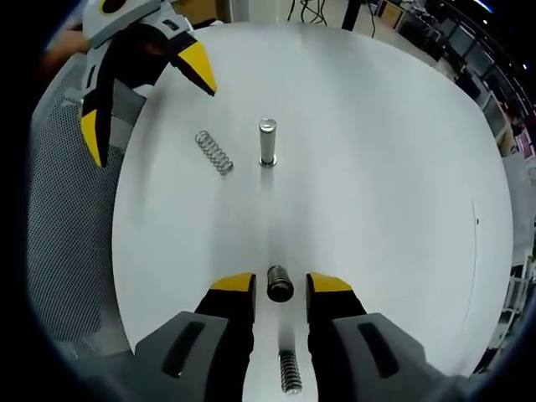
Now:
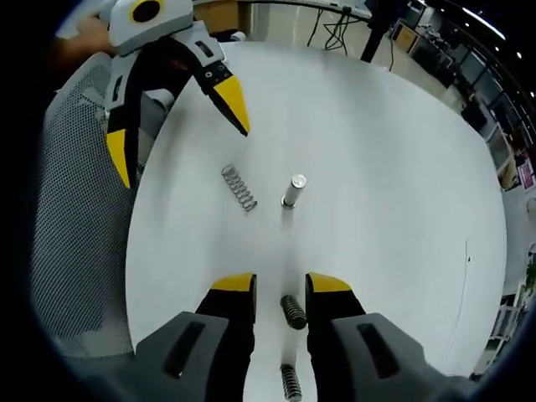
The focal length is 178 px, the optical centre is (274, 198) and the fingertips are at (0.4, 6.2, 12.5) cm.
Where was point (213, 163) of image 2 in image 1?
[191, 136]
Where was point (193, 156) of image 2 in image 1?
[172, 134]
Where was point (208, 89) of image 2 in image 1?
[174, 57]
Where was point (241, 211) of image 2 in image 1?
[218, 177]
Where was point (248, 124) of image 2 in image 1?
[214, 83]
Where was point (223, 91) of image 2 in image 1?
[187, 56]
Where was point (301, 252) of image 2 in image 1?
[287, 220]
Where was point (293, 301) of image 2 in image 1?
[281, 271]
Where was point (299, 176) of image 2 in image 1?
[267, 119]
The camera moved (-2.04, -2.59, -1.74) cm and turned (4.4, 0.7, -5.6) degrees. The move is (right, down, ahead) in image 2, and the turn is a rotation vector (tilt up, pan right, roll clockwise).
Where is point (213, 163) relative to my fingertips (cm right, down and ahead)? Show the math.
Match in image 1: (191, 136)
Lens distortion: too large to triangulate
Estimated depth ~ 19.9 cm
Right of the camera ~ -7.2 cm
Down from the camera ~ -4.1 cm
From the fingertips = (right, down, depth) - fingertips = (-7.2, -4.1, 19.9) - (0.4, 6.2, 12.5) = (-7.6, -10.3, 7.4) cm
Between the fingers? no
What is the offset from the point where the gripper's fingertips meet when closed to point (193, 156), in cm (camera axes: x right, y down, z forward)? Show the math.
Match in image 1: (172, 134)
Lens distortion: too large to triangulate
Estimated depth ~ 20.1 cm
Right of the camera ~ -10.1 cm
Down from the camera ~ -5.3 cm
From the fingertips = (right, down, depth) - fingertips = (-10.1, -5.3, 20.1) - (0.4, 6.2, 12.5) = (-10.5, -11.5, 7.6) cm
Between the fingers? no
